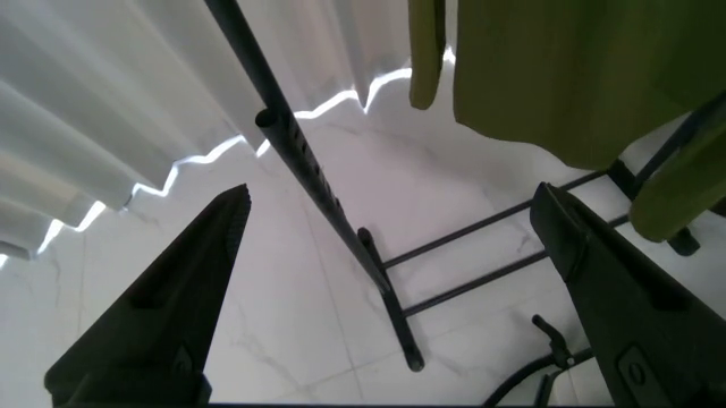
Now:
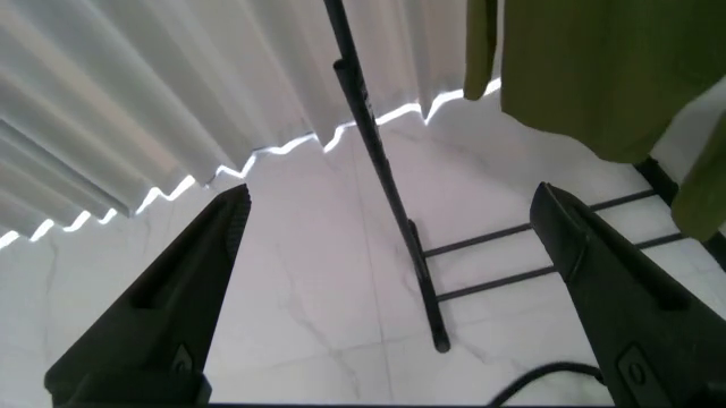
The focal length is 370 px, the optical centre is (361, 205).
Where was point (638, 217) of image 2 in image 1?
[591, 199]
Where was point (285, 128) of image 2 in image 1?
[207, 134]
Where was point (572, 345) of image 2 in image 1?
[544, 345]
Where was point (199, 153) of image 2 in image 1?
[105, 175]
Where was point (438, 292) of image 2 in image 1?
[404, 306]
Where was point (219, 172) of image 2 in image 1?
[136, 192]
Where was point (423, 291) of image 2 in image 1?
[388, 307]
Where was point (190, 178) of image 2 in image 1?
[98, 204]
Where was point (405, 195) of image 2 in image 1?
[354, 199]
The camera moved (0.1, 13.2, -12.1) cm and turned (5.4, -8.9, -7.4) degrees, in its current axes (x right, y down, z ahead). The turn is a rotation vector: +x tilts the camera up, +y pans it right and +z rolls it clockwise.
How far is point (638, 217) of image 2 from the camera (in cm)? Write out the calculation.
In image 1: (591, 199)
Lens distortion: small
Corrected for the turn = (591, 199) rotated by (-5.4, 8.9, 7.4) degrees = (678, 273)
Disparity in y = 273 - 217 = 56 px
Pixels from centre = 273 - 205 = 68 px
Depth = (focal length * move down - pixels from centre * move ahead) / disparity = (370 * 13.2 - 68 * (-12.1)) / 56 = (4884 - (-822.8)) / 56 = 5706.8 / 56 = 101.9 cm
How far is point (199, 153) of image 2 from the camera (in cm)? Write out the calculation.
In image 1: (105, 175)
Lens distortion: small
Corrected for the turn = (105, 175) rotated by (-5.4, 8.9, 7.4) degrees = (187, 185)
Disparity in y = 185 - 153 = 32 px
Pixels from centre = 185 - 205 = -20 px
Depth = (focal length * move down - pixels from centre * move ahead) / disparity = (370 * 13.2 - (-20) * (-12.1)) / 32 = (4884 - 242) / 32 = 4642 / 32 = 145.1 cm
